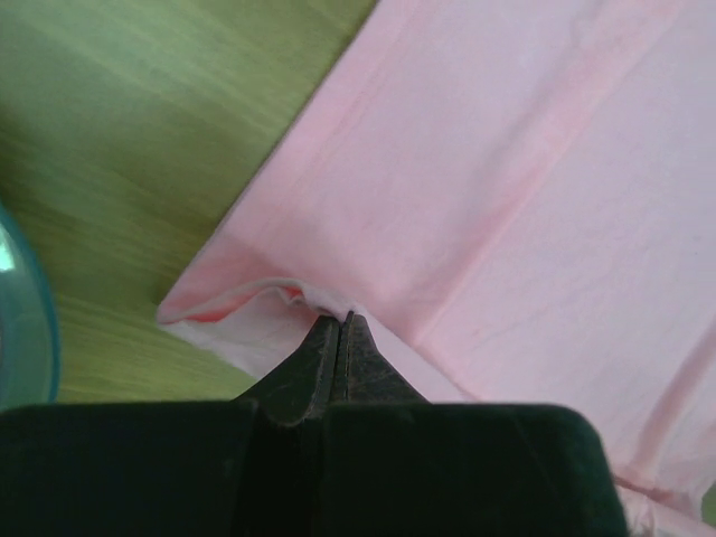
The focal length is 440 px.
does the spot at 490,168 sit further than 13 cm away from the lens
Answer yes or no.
yes

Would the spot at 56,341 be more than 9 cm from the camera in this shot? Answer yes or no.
yes

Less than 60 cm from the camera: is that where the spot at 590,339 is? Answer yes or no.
yes

